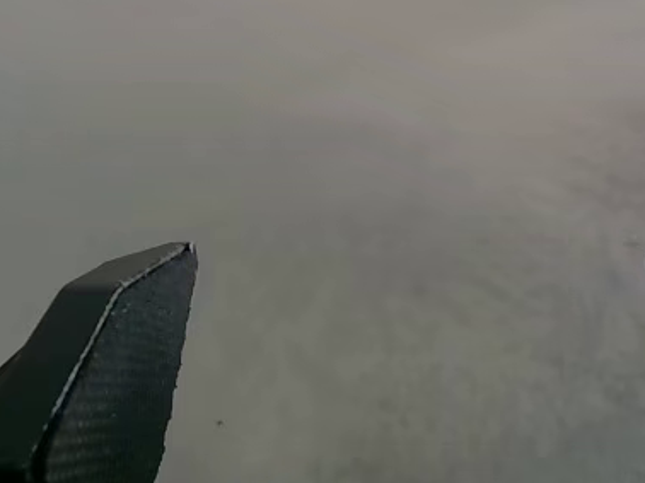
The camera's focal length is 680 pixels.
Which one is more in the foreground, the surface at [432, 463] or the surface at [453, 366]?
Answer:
The surface at [432, 463].
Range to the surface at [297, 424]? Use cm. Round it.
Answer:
About 18 centimeters.
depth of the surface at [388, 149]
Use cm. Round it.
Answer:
About 29 centimeters.
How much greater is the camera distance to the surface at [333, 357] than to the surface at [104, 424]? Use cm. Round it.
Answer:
About 13 centimeters.
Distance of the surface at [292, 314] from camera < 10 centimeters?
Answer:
Nope.
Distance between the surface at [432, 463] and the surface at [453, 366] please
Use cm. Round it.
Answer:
About 3 centimeters.
